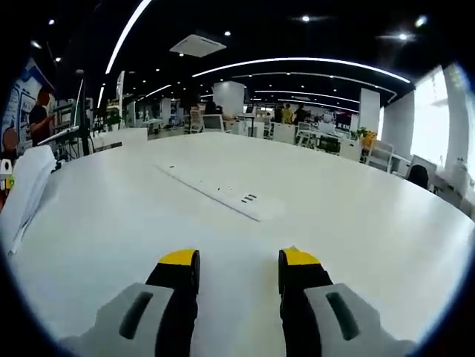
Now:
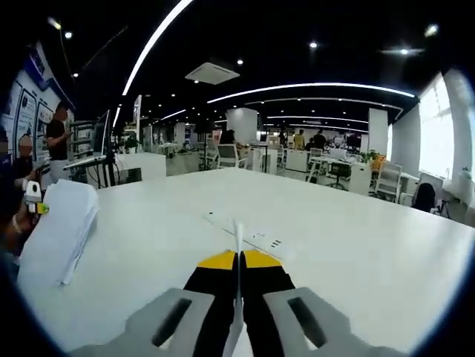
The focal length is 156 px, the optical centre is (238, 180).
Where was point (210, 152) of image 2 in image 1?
[195, 124]
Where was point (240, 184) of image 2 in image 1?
[217, 144]
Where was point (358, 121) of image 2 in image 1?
[348, 100]
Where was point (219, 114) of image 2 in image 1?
[205, 88]
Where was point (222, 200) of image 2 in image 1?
[191, 156]
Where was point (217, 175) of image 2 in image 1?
[196, 139]
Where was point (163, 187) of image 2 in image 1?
[133, 150]
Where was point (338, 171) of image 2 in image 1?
[326, 146]
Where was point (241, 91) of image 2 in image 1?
[228, 64]
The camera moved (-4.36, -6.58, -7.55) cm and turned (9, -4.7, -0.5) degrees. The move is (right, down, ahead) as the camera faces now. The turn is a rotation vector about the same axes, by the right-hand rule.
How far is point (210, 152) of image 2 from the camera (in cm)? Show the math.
Match in image 1: (195, 124)
Lens distortion: small
Corrected for the turn = (195, 124) rotated by (-9, 4.7, 0.5) degrees = (210, 151)
Disparity in y = 151 - 152 = -1 px, too small to triangulate
Depth ≈ 392.3 cm
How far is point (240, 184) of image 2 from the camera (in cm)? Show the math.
Match in image 1: (217, 144)
Lens distortion: small
Corrected for the turn = (217, 144) rotated by (-9, 4.7, 0.5) degrees = (230, 169)
Disparity in y = 169 - 184 = -15 px
Pixels from centre = 169 - 180 = -11 px
Depth = (focal length * move down - pixels from centre * move ahead) / disparity = (156 * (-6.58) - (-11) * (-7.55)) / (-15) = (-1026.48 - 83.05) / (-15) = -1109.53 / (-15) = 74.0 cm
